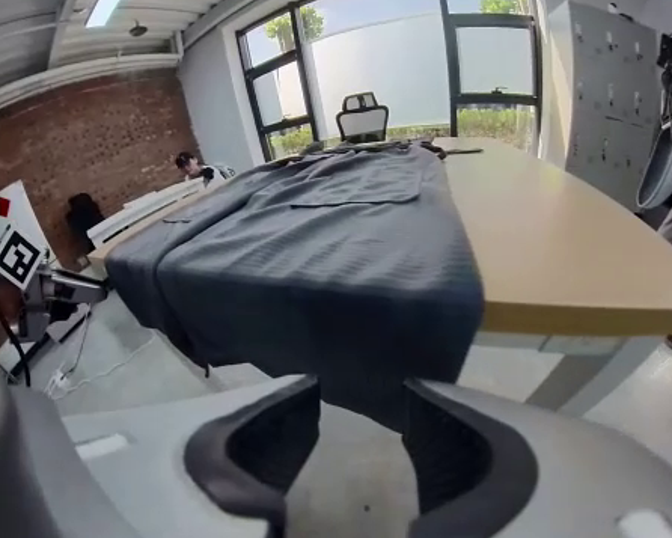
In the real scene, the spot at (x=473, y=216) and the spot at (x=174, y=318) are separated by 330 mm, point to point.
The scene depth at the spot at (x=387, y=235) is 158 mm.
Looking at the spot at (x=174, y=318) and the spot at (x=552, y=211), what sits nearer the lens is the spot at (x=552, y=211).
